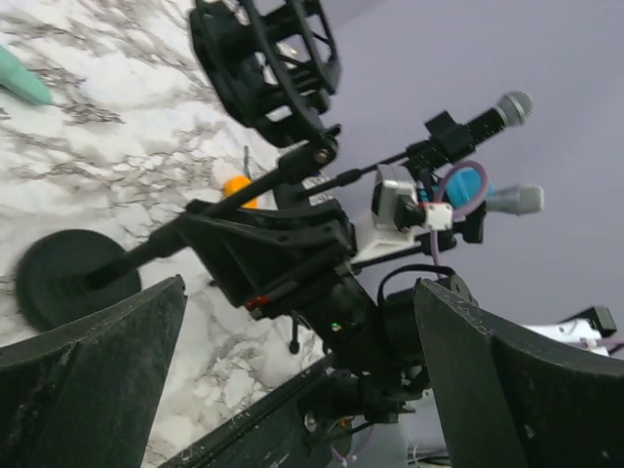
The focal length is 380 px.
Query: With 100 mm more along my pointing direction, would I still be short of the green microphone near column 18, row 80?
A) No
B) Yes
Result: B
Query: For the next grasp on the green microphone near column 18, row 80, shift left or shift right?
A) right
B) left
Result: B
